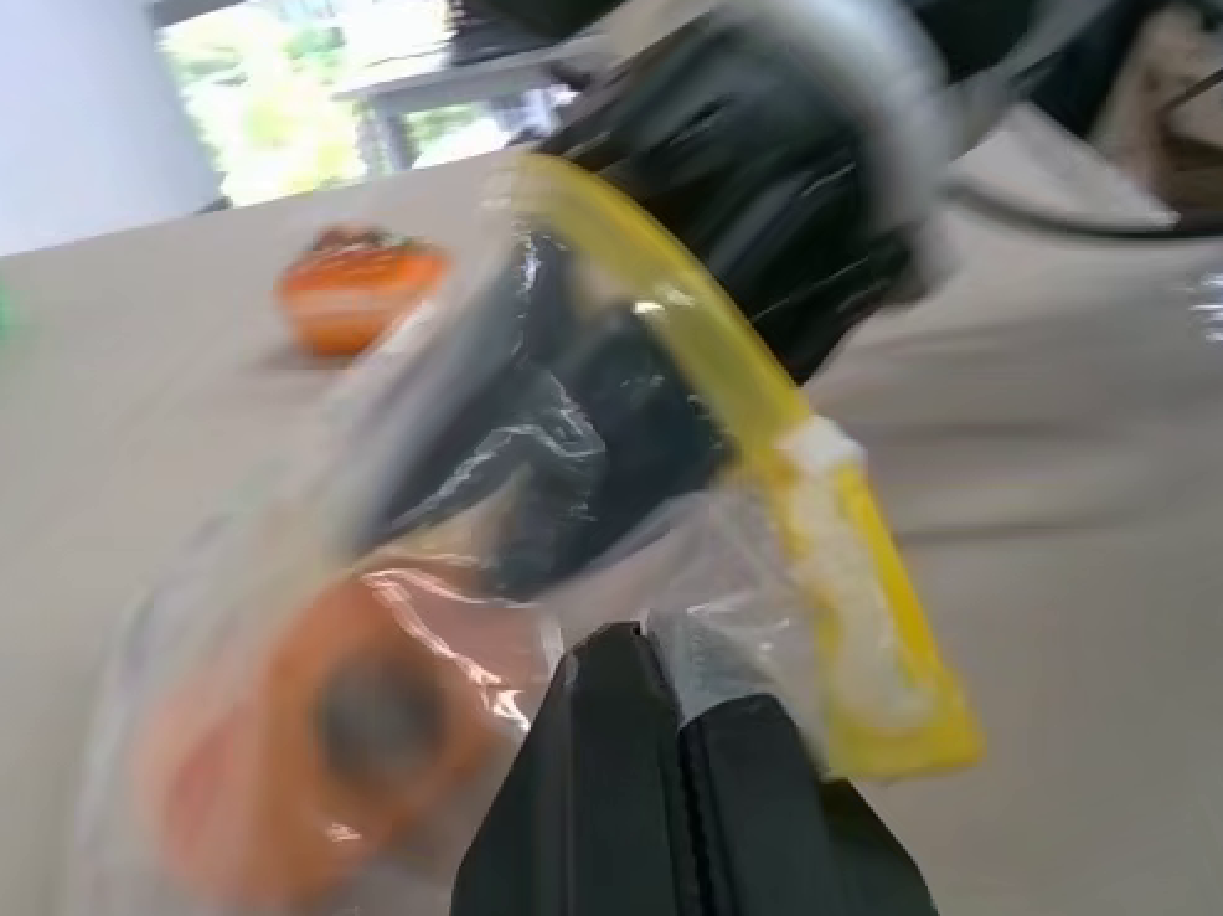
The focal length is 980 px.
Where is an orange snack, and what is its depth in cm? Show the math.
Position in the image: (360, 281)
Edge pixels: (299, 335), (402, 239)
Span in the image = sqrt((402 - 299)^2 + (335 - 239)^2) = 141 px
Actual span ≈ 5.8 cm
Depth = focal length * actual span / span in the image = 980 * 5.8 / 141 = 40.3 cm
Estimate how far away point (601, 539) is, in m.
0.122
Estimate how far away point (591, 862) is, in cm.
6.3
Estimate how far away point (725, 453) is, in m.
0.107
